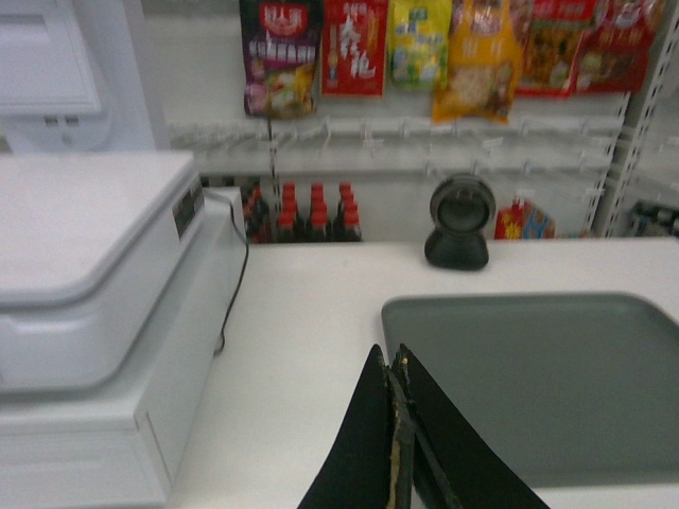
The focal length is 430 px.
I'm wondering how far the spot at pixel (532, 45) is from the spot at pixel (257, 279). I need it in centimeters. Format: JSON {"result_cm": 80.1}
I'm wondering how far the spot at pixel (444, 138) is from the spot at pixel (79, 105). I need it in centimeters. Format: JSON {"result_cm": 80.4}
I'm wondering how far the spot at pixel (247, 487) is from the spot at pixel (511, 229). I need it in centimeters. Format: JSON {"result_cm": 98.7}
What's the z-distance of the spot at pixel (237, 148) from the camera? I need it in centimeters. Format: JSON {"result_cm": 104.5}
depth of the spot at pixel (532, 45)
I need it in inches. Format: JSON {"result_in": 37.2}
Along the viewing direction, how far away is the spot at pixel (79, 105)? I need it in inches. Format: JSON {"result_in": 18.9}
